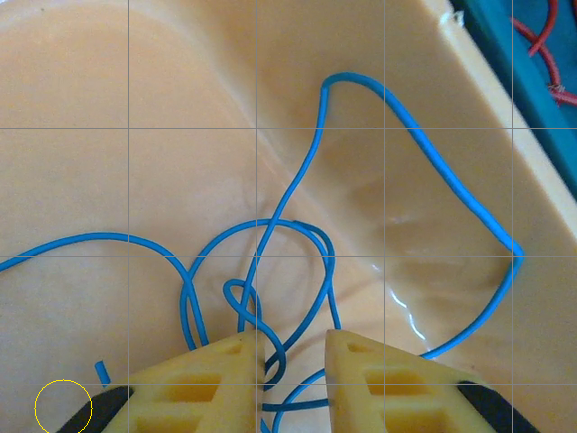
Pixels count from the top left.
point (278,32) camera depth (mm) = 93
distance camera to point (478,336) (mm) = 115
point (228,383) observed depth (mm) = 65
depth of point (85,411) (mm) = 57
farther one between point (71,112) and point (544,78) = point (544,78)
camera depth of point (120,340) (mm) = 96
